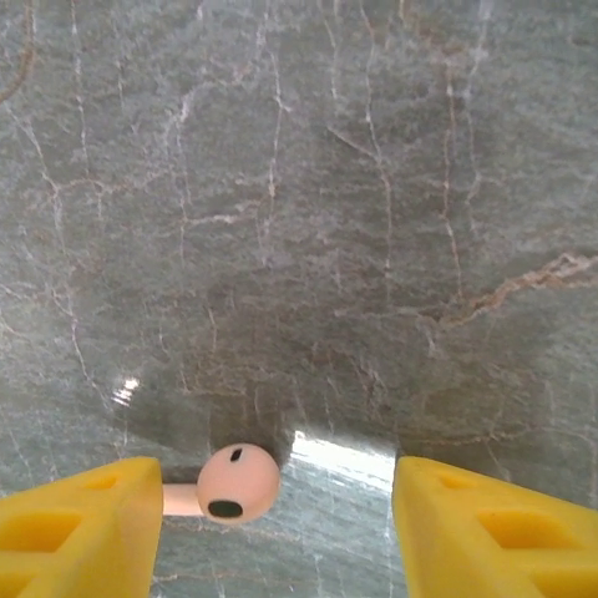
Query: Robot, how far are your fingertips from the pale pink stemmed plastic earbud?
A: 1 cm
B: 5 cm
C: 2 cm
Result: A
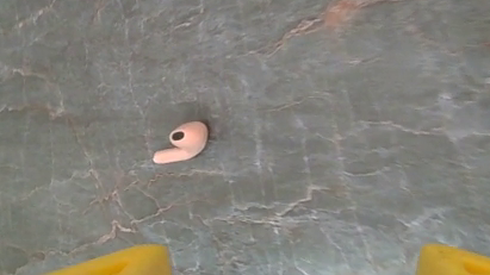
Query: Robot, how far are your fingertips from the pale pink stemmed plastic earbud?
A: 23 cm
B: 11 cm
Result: B
